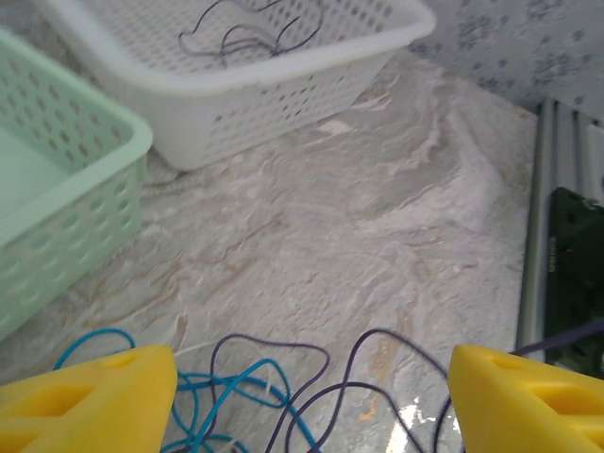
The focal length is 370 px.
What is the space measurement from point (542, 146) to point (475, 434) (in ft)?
1.472

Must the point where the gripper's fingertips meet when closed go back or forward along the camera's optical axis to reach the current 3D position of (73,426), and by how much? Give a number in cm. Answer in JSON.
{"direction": "back", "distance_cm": 3.5}

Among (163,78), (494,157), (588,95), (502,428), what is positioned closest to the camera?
(502,428)

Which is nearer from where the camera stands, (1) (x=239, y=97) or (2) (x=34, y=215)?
(2) (x=34, y=215)

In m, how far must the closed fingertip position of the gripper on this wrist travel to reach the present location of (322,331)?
0.141

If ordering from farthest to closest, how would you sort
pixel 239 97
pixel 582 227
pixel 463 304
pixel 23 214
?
pixel 582 227 > pixel 463 304 > pixel 239 97 > pixel 23 214

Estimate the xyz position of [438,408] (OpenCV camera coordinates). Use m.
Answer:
(0.079, 0.109, 0.220)

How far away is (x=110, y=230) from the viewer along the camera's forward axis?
0.207 metres

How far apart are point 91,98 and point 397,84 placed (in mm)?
347

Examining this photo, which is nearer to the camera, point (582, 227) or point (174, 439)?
point (174, 439)

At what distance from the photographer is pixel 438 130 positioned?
15.66 inches

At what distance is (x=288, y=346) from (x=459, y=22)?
51.1cm

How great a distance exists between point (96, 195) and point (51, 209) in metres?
0.031

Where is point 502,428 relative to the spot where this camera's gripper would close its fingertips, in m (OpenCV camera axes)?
(0.036, 0.004, -0.023)

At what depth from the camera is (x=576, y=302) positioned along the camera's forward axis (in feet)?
0.944

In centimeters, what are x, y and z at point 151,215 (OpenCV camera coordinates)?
(-10.4, -0.8, 24.8)

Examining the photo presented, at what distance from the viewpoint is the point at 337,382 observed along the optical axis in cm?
21.4

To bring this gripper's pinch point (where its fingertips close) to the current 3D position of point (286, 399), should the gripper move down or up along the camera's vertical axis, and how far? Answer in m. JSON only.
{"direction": "down", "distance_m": 0.059}

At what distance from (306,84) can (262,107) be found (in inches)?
1.42

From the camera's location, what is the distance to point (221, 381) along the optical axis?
198 mm

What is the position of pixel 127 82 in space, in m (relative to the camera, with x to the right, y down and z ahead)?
(-0.082, -0.066, 0.169)

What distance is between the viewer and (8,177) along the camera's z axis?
0.233 meters

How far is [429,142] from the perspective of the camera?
381 mm

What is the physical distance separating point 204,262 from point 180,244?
0.020m

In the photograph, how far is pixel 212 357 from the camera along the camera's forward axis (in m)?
0.205

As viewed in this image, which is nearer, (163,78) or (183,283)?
(163,78)

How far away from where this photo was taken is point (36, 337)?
189 millimetres
